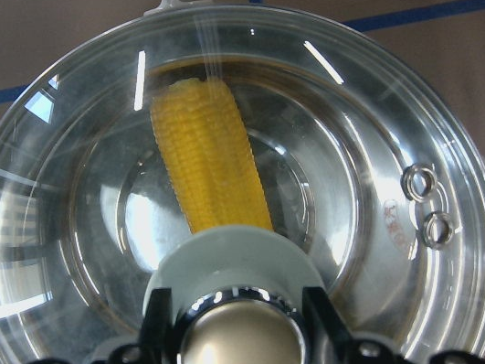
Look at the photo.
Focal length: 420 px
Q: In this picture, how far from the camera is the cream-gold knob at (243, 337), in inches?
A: 5.2
